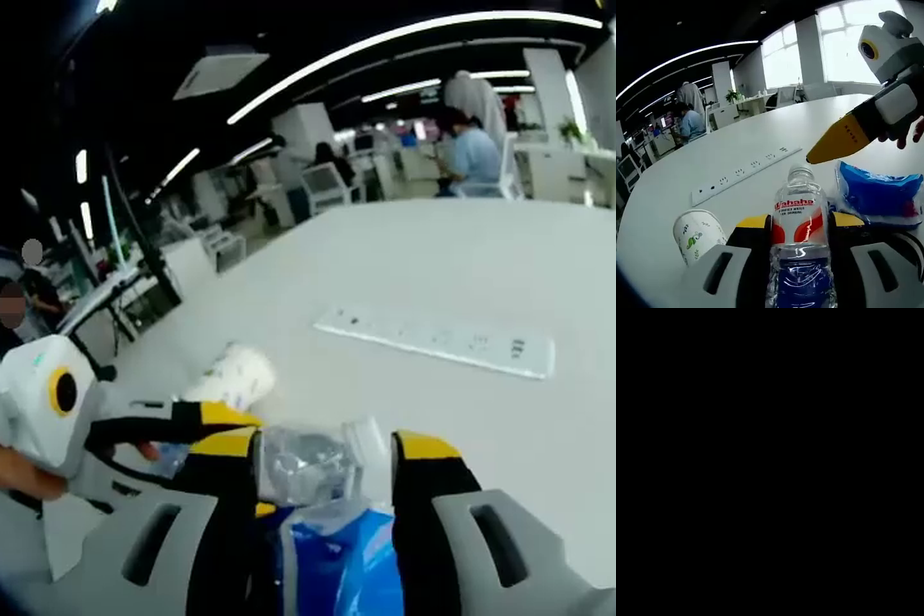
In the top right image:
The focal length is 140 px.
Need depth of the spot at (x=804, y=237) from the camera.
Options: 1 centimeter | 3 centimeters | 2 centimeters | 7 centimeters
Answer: 7 centimeters
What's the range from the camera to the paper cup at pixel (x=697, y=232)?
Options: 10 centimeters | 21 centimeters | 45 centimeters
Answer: 10 centimeters
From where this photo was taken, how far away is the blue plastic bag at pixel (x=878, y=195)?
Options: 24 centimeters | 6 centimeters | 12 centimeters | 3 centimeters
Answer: 12 centimeters
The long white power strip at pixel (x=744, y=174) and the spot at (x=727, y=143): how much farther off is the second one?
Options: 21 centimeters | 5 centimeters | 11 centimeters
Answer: 21 centimeters
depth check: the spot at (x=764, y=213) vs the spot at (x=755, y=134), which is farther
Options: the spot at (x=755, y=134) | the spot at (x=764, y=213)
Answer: the spot at (x=755, y=134)
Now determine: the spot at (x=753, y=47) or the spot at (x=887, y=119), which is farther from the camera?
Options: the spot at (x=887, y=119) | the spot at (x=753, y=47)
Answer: the spot at (x=753, y=47)
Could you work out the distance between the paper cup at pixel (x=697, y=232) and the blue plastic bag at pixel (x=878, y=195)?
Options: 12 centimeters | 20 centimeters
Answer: 20 centimeters
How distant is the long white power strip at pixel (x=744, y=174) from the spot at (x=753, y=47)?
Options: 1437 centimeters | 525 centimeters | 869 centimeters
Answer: 525 centimeters
